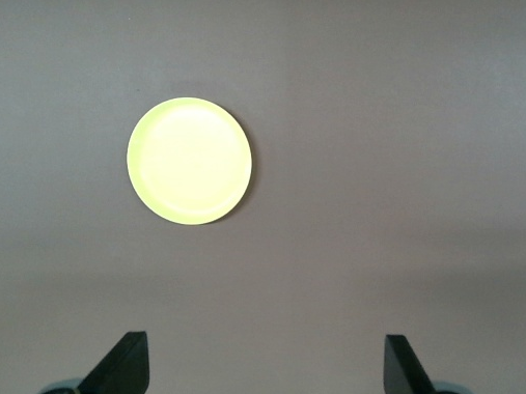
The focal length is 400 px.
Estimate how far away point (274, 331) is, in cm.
62.3
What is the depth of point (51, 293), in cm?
63.9
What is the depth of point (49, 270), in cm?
63.4
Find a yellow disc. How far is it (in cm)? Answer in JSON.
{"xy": [189, 150], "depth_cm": 59.5}
